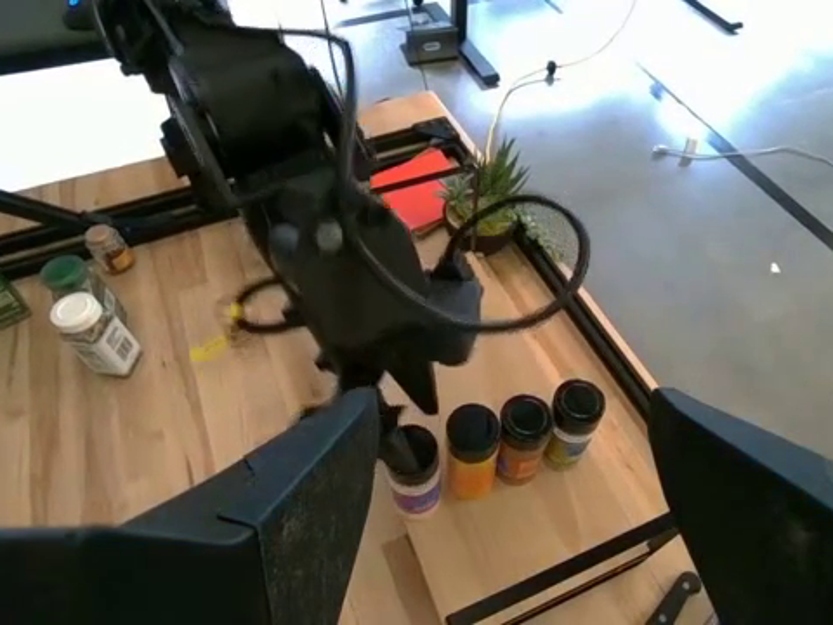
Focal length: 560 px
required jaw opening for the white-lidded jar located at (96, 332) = 52 millimetres.
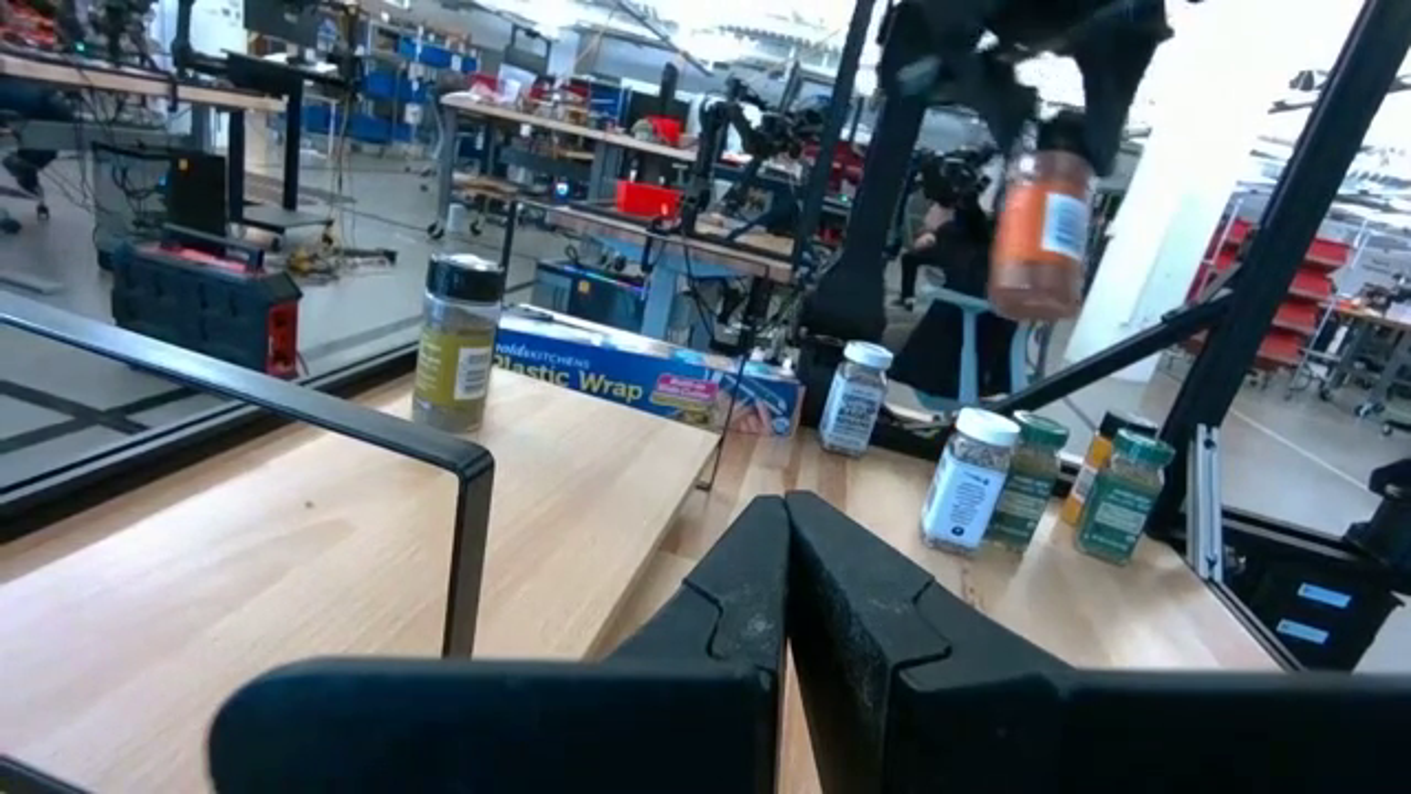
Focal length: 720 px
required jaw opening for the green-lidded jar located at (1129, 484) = 48 millimetres.
